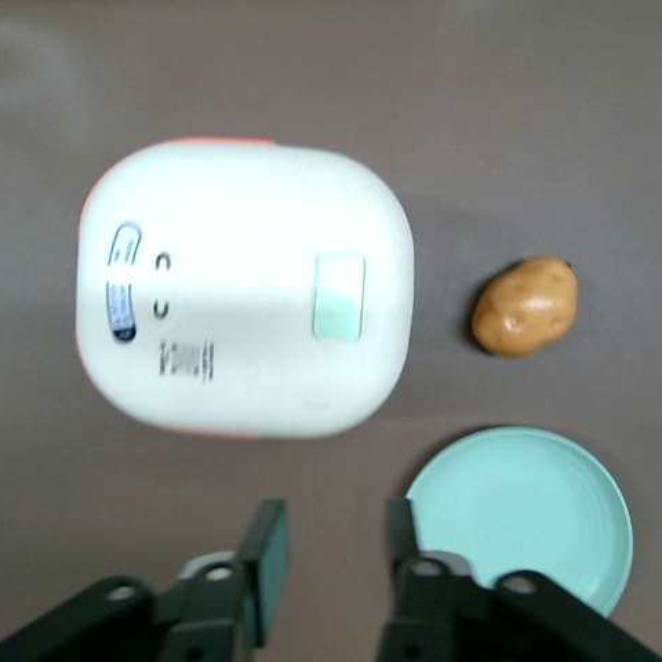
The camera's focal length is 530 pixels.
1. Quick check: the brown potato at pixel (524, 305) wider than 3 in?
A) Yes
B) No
A
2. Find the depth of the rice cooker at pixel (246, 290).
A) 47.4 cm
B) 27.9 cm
B
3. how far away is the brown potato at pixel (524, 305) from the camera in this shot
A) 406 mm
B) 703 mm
A
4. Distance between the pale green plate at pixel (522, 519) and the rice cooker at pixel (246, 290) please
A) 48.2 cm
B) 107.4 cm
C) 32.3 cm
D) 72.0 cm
C
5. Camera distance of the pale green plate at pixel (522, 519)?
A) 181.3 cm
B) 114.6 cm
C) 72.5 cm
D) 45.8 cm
D
